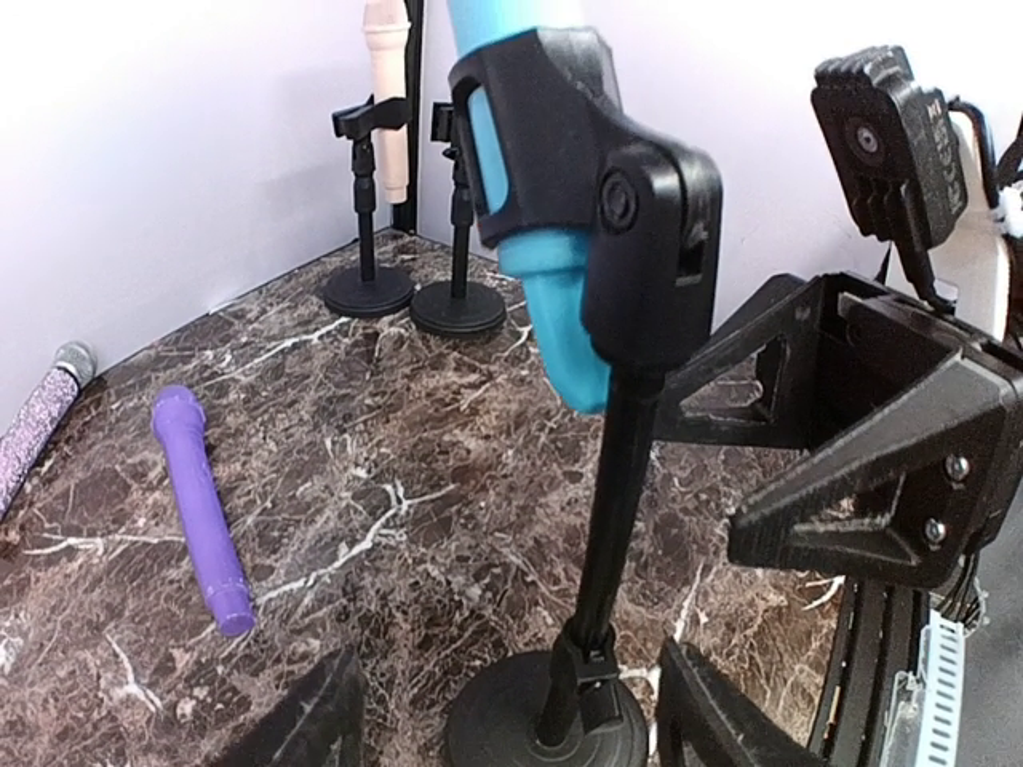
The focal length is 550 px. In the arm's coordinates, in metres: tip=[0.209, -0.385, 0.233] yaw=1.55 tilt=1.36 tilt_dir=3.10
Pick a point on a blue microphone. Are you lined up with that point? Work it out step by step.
Blue microphone: pixel (549, 259)
Going straight down, the gripper lands: below the image
Offset right in the image ≈ 0.005 m
Offset up in the image ≈ 0.065 m
Image right, in the arm's axes = (cos(yaw), sin(yaw)) = (cos(1.55), sin(1.55)) = (0.021, 1.000)
Image up, in the arm's axes = (-sin(yaw), cos(yaw)) = (-1.000, 0.021)
Move = offset right × image right + offset up × image up = 0.005 × (0.021, 1.000) + 0.065 × (-1.000, 0.021) = (-0.065, 0.006) m
New position = tip + move = (0.209, -0.385) + (-0.065, 0.006) = (0.144, -0.379) m
Distance to move = √((-0.065)² + 0.006²) = 0.065 m
Lined up (within 0.02 m)? 0.065 ≥ 0.02, so no
